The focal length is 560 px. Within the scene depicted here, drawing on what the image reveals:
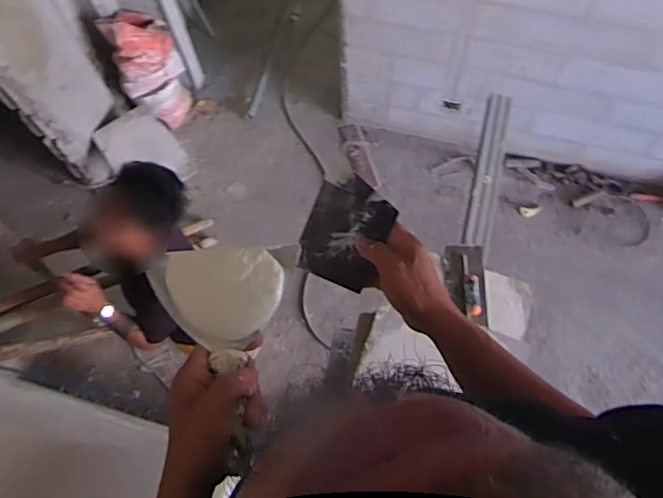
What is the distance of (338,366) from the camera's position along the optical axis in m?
1.95

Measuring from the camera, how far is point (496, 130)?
197.2 cm

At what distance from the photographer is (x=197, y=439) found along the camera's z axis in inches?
18.62

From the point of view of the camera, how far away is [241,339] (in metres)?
0.50

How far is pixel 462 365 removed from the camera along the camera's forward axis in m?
0.58

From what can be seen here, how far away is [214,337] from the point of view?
505 millimetres

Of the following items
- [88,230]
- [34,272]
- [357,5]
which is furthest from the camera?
[357,5]

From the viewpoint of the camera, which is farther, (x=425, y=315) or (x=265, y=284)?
(x=425, y=315)

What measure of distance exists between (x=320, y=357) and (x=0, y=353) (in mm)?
1524

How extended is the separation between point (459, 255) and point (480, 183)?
28.4cm

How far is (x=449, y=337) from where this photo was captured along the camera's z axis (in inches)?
22.67

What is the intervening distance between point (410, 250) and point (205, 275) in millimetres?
219

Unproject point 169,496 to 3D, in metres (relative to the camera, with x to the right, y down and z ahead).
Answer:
(-0.133, 0.204, 0.457)

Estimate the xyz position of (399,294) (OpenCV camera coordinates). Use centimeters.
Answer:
(7.2, 4.8, 59.0)

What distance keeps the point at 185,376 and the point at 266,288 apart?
0.10m

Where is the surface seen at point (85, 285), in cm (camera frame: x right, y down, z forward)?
(-72.6, 10.8, 164.1)

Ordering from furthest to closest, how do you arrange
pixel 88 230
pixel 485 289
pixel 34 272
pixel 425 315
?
pixel 34 272 > pixel 485 289 > pixel 88 230 > pixel 425 315

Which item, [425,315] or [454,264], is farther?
[454,264]

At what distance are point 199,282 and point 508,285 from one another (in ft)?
4.59

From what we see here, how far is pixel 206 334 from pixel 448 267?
136.2 centimetres

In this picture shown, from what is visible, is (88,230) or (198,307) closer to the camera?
(198,307)

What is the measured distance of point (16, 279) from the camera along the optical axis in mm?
1863

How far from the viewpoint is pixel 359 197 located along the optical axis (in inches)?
24.56
